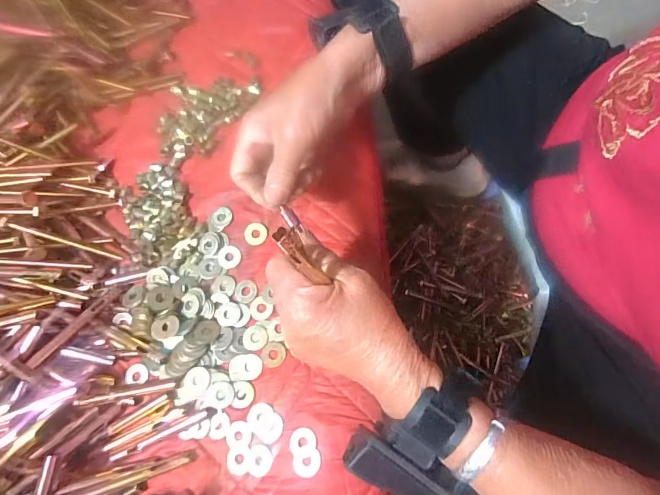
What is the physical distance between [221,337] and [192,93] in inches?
10.71

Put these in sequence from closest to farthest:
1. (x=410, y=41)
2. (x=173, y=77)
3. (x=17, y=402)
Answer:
(x=410, y=41) < (x=17, y=402) < (x=173, y=77)

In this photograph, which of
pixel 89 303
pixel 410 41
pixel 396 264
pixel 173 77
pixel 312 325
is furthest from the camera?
pixel 396 264

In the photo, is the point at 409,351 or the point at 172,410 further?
the point at 172,410

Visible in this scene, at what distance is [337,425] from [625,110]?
1.030 ft

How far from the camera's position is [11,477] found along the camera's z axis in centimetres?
35.2

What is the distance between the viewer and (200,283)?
411 millimetres

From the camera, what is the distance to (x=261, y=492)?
0.356m

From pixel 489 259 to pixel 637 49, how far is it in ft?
1.632

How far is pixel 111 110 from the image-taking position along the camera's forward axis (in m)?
0.490

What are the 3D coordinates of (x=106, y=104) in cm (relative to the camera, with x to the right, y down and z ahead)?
(-25.0, -16.2, 48.8)

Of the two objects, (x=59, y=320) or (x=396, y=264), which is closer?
(x=59, y=320)

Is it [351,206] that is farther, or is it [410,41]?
[351,206]

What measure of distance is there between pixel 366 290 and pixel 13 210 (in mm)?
349

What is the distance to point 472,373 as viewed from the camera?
2.346 feet

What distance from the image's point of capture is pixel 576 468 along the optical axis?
10.04 inches

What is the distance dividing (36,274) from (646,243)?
489 mm

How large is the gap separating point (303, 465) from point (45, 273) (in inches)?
11.28

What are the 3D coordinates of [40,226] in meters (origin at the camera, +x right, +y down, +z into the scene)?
(-0.284, -0.022, 0.440)

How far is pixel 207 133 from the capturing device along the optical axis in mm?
456

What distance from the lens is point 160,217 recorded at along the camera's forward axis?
16.99 inches

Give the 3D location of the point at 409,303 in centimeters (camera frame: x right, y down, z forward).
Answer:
(13.3, 9.1, 69.3)

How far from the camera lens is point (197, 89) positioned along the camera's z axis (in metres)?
0.473
